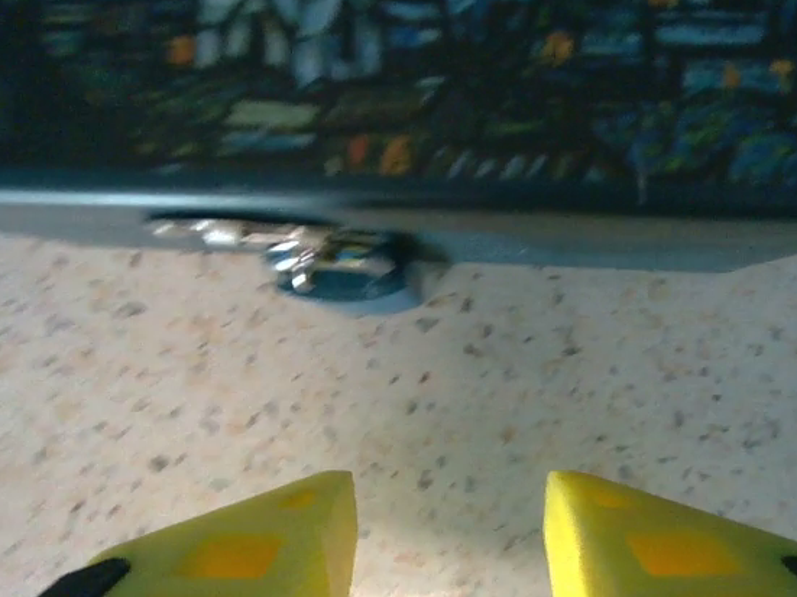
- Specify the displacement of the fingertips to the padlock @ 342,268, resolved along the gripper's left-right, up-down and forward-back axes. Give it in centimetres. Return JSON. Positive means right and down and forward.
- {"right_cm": -1.7, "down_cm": -3.6, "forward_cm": 1.3}
